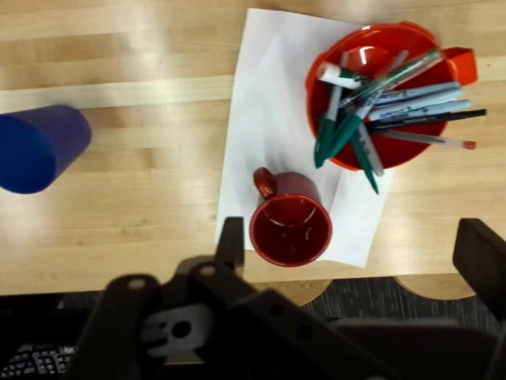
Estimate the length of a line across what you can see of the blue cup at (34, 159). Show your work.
Actual size ≈ 8.1 cm
Edges: (27, 110), (40, 190)
Apparent size = √((40 - 27)² + (190 - 110)²) = 81 px
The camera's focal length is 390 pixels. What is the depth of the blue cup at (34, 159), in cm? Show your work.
Distance = focal length × actual size / apparent size = 390 × 8.1 / 81 = 39.0 cm
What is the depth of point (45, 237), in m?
0.523
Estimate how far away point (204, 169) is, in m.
0.484
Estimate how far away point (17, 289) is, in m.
0.557
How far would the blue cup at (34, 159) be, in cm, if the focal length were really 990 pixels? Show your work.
Distance = focal length × actual size / apparent size = 990 × 8.1 / 81 = 99.0 cm
